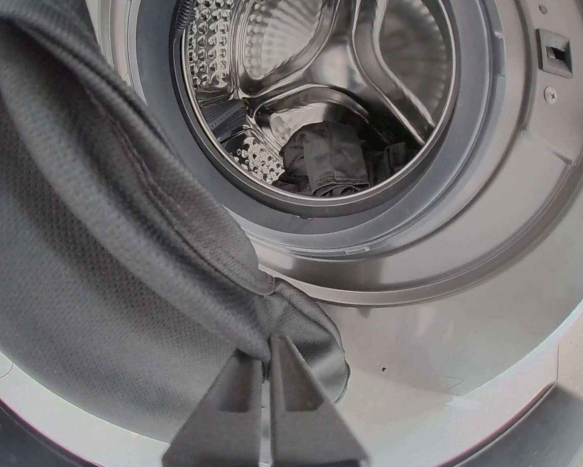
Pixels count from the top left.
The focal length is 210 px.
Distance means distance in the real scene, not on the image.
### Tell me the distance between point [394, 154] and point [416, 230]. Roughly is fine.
Roughly 0.18 m.

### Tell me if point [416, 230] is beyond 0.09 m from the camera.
Yes.

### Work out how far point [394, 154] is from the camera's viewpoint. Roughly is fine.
0.27 m or so.

